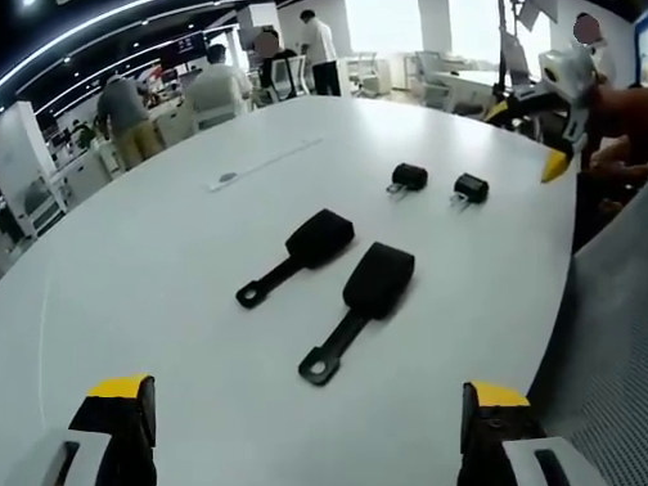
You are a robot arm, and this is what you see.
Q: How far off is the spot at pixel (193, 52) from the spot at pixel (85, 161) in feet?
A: 10.6ft
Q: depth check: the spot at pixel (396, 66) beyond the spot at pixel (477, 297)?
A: Yep
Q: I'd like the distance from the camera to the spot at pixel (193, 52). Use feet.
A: 12.1ft
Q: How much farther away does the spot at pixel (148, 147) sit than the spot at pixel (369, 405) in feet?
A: 6.3ft
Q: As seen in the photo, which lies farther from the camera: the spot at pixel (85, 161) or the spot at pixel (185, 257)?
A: The spot at pixel (85, 161)
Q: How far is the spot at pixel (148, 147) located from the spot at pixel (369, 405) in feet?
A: 9.2ft
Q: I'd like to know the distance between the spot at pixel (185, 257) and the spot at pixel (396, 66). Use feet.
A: 15.3ft
